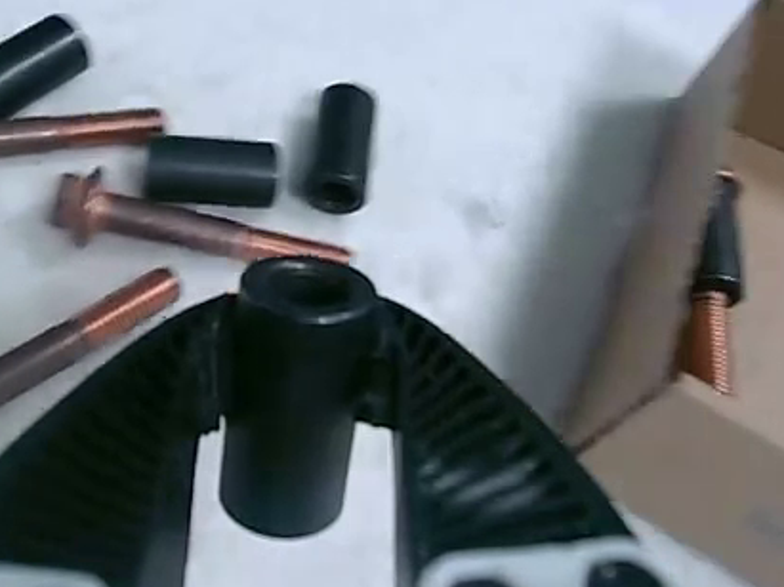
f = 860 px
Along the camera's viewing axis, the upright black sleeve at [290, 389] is 12 centimeters out.
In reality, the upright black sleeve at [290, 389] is 2 centimeters wide.
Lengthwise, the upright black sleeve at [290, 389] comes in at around 4 centimeters.
